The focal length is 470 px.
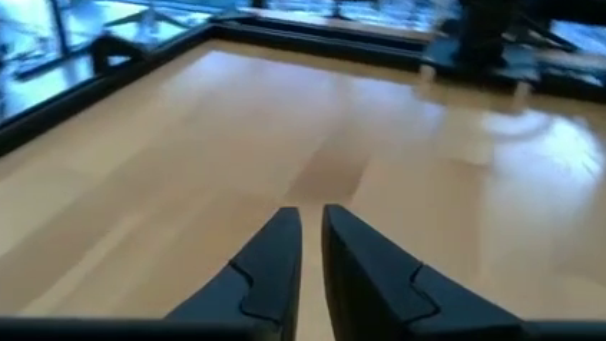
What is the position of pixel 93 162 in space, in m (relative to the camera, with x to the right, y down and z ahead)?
(-0.180, -0.007, 0.386)

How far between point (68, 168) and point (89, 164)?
1.7 cm

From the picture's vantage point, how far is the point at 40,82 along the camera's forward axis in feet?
8.590

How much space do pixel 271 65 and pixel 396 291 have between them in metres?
0.546

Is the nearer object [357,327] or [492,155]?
[357,327]

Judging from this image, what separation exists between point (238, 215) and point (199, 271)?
0.194ft

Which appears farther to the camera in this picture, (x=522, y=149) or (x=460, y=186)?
(x=522, y=149)

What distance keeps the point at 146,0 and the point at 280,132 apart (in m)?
3.517

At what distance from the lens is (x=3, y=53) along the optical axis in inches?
92.73

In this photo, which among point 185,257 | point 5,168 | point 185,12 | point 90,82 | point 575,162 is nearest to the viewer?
point 185,257

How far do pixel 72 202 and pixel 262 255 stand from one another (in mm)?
311

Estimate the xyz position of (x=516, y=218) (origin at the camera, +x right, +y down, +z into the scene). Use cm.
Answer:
(15.6, 3.5, 35.5)

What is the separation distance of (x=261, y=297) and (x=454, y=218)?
30.9 cm

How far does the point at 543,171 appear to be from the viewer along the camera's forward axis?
413mm

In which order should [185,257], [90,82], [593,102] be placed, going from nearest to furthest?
[185,257] → [90,82] → [593,102]

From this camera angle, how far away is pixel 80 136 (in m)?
0.419

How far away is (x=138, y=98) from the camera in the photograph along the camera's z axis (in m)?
0.496

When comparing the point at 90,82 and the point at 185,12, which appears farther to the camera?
the point at 185,12

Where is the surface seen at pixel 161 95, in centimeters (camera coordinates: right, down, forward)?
(-15.8, -8.3, 50.2)

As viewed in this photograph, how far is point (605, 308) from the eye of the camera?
0.946ft

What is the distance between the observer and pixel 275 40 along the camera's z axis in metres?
0.640

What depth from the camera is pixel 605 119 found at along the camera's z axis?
0.501 meters

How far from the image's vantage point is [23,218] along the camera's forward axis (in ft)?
1.054
